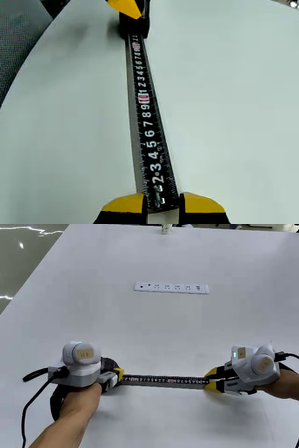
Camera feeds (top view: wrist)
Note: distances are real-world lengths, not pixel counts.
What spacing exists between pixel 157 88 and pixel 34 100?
143mm

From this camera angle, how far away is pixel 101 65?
8.62 inches

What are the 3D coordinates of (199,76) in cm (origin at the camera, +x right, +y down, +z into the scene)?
(5.9, -4.1, 20.9)

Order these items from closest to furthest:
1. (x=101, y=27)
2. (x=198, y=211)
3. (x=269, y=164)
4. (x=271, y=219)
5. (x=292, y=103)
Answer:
1. (x=198, y=211)
2. (x=271, y=219)
3. (x=269, y=164)
4. (x=292, y=103)
5. (x=101, y=27)

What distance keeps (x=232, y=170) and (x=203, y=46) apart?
18.6cm

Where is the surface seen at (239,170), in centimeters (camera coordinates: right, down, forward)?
(7.6, 5.2, 13.9)

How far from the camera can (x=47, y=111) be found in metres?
0.174

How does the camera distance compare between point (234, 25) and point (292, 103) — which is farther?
point (234, 25)

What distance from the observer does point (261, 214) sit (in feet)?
0.371

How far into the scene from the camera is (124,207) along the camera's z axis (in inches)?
3.42

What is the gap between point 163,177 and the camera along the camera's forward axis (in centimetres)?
12.1

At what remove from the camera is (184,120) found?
17.1 centimetres

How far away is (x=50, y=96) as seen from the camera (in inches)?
7.35

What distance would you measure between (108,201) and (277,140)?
0.559 feet

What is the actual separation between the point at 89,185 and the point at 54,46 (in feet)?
0.747

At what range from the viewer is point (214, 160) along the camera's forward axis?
146 millimetres

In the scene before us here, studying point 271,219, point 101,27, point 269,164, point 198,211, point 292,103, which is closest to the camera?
point 198,211

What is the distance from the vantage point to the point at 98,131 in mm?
162

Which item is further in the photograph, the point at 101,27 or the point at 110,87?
the point at 101,27

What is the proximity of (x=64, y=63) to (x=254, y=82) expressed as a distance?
0.252 meters

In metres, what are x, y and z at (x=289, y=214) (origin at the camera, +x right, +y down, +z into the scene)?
(0.120, 0.094, 0.108)

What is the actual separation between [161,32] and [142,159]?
216mm

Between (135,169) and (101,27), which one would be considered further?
(101,27)
